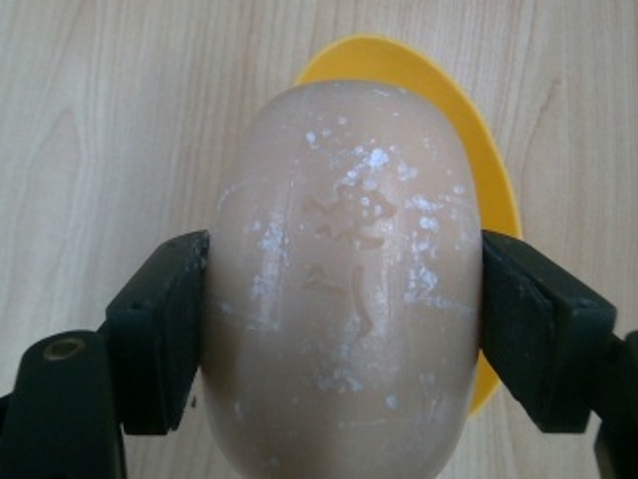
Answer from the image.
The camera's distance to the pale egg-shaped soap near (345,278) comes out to 7.2 centimeters.
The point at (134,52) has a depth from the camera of 20.1 centimeters.
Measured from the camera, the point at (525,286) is 7.5 centimeters away.
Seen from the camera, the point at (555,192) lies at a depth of 20.1 centimeters.
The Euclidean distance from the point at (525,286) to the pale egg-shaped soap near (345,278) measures 3.1 centimeters.
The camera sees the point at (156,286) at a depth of 7.0 centimeters.
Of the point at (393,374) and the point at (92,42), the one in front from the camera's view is the point at (393,374).
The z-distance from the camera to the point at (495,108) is 20.6 centimeters.
